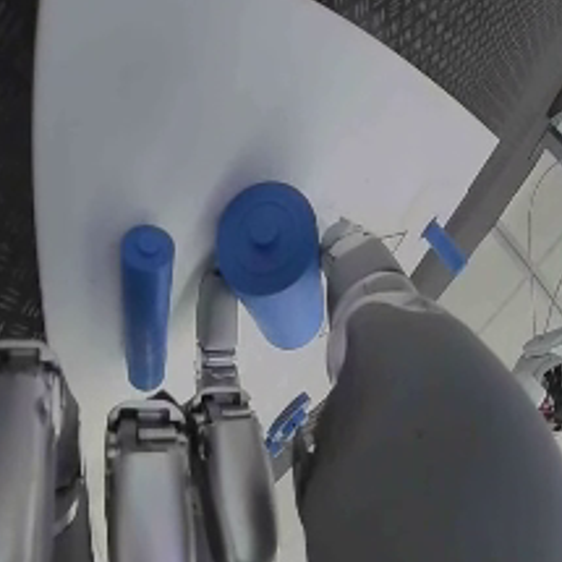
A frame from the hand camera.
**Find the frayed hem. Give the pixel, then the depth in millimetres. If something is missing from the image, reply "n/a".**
n/a

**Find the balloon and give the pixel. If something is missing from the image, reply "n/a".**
n/a

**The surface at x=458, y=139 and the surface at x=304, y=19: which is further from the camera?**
The surface at x=458, y=139

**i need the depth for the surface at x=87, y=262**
84 millimetres

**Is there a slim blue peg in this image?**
Yes

